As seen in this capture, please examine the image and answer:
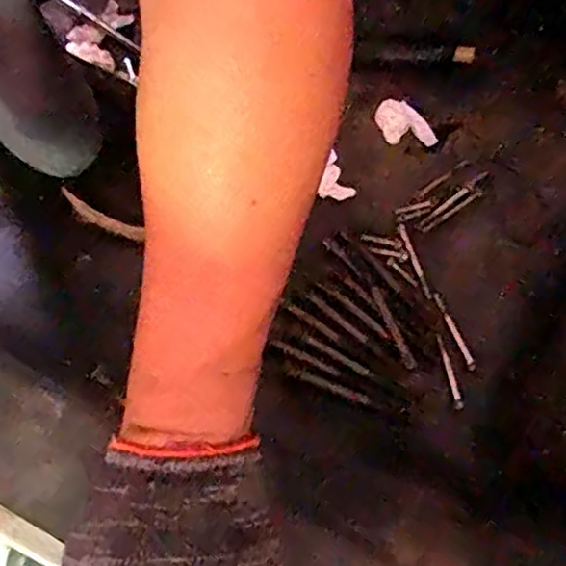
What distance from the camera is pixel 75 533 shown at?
317 millimetres

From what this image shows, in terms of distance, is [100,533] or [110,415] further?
[110,415]

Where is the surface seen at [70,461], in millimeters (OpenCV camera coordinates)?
(-114, 95, 369)

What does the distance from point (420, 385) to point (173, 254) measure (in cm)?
28.2

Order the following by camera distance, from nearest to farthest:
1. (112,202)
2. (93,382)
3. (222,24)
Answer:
(222,24) → (93,382) → (112,202)

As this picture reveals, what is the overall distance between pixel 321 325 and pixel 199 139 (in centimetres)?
29.0

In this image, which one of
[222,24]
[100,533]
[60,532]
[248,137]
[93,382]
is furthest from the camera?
[93,382]

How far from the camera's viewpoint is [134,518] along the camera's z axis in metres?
0.30

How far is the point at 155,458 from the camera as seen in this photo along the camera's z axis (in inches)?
12.53

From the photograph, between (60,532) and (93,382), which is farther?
(93,382)

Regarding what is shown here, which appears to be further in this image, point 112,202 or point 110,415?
point 112,202

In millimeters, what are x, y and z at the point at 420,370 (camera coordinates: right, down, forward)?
(107, 66, 506)

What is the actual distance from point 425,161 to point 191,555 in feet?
1.28

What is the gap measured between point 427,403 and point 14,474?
11.25 inches

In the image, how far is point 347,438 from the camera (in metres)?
0.48

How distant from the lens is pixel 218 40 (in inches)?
8.87

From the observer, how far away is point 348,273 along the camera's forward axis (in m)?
0.53

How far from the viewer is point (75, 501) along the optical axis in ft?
1.19

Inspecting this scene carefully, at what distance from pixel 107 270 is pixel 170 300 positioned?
23.3 cm

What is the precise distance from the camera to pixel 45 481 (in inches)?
14.40

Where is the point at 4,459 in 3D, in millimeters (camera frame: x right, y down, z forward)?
(-150, 94, 370)

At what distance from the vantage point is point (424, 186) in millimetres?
558

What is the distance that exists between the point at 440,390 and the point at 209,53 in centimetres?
35.2
